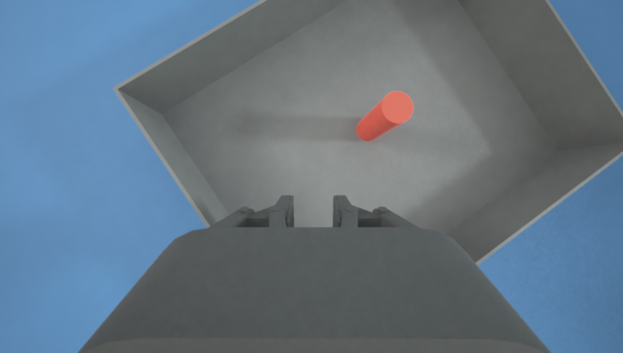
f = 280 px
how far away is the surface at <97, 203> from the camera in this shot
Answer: 9.3 inches.
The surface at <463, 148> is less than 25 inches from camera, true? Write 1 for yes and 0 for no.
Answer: 1
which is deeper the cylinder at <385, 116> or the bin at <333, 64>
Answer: The bin.
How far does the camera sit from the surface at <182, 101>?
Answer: 9.5 inches.
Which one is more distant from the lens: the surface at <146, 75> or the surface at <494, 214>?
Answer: The surface at <494, 214>.
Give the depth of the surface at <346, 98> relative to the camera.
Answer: 10.0 inches.
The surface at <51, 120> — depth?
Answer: 9.3 inches.
